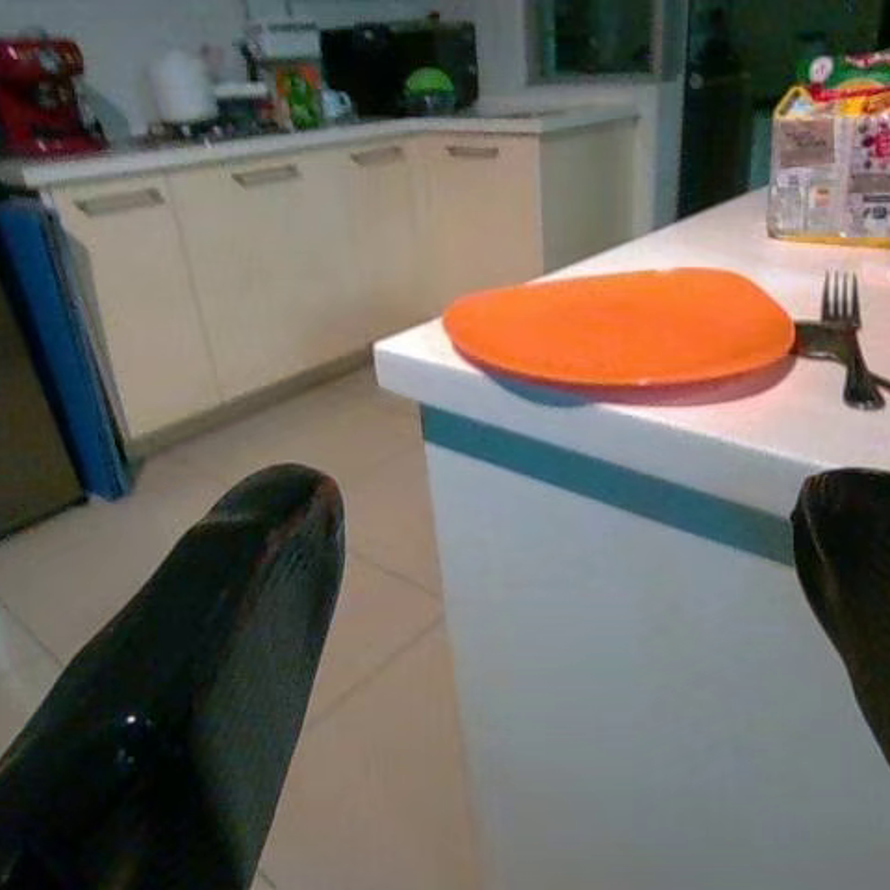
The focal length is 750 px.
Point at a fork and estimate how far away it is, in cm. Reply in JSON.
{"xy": [840, 301], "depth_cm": 53.6}
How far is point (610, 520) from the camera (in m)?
0.448
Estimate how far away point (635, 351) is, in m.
0.467
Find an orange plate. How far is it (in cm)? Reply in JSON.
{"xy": [681, 325], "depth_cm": 50.6}
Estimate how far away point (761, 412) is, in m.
0.397
